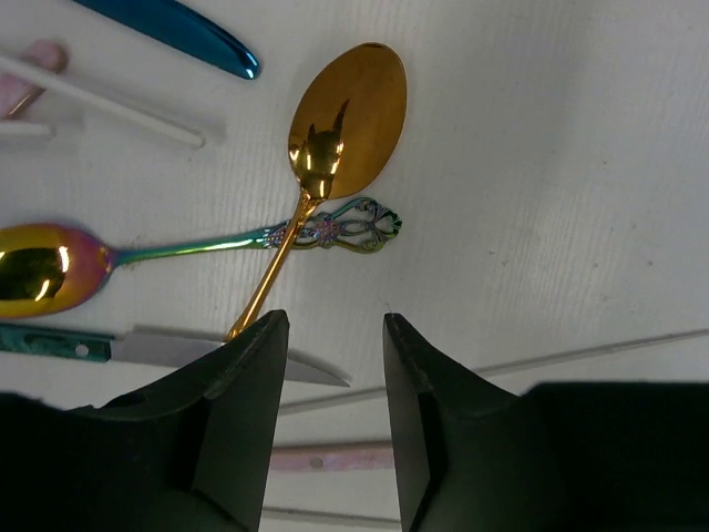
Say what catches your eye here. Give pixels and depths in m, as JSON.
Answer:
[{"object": "openwork handle", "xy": [325, 229], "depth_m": 0.199}, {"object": "white stick", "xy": [111, 105], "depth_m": 0.184}, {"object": "gold metal spoon", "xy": [346, 116], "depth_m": 0.167}, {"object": "glossy blue utensil", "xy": [177, 28], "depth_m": 0.175}, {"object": "white table", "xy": [576, 166], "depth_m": 0.190}]

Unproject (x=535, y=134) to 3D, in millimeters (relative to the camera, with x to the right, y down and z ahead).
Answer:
(80, -60, 186)

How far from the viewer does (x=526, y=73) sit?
180mm

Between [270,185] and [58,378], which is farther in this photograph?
[58,378]

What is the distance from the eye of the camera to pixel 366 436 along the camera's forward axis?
22.8 cm

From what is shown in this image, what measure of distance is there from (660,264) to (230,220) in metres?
0.20

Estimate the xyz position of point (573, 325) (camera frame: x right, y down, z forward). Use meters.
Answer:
(0.109, 0.025, 0.209)

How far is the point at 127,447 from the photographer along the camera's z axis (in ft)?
0.16

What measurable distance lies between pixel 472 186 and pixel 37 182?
0.20m

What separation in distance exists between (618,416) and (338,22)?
185 millimetres

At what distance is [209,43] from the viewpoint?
176mm

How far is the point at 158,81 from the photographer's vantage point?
18.3cm

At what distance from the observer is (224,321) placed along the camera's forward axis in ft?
0.70

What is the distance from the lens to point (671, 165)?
0.19m

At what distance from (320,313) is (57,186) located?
0.441 ft

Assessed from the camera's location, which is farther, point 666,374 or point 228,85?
point 666,374

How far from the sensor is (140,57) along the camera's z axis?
0.18m
